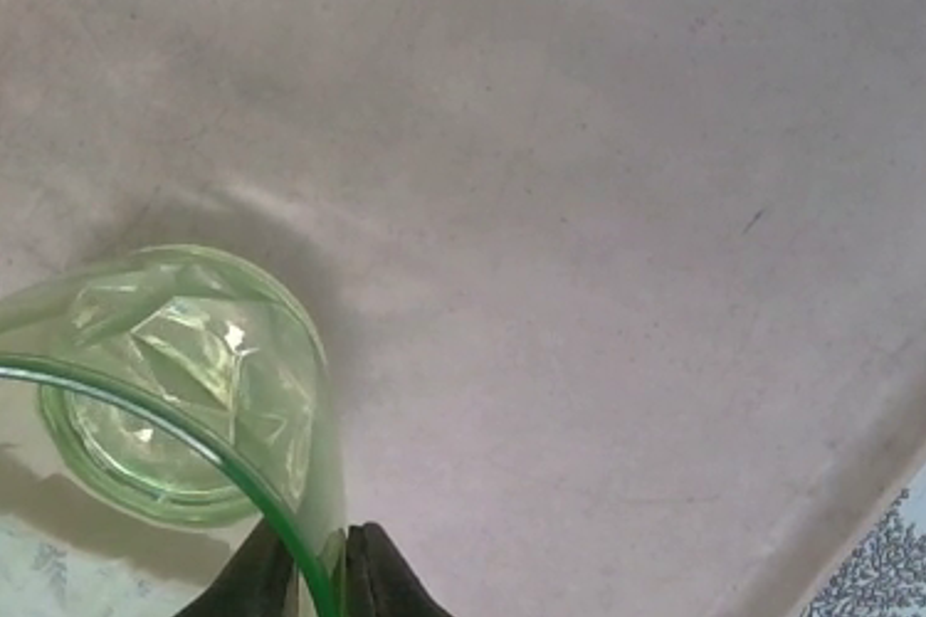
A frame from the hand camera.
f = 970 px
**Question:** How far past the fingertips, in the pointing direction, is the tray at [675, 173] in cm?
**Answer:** 7.3 centimeters

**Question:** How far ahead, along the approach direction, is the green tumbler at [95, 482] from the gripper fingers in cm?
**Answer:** 4.3 centimeters

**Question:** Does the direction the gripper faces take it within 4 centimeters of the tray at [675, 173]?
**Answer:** No

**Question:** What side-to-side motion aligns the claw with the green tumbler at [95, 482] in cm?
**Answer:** 5.0 centimeters left

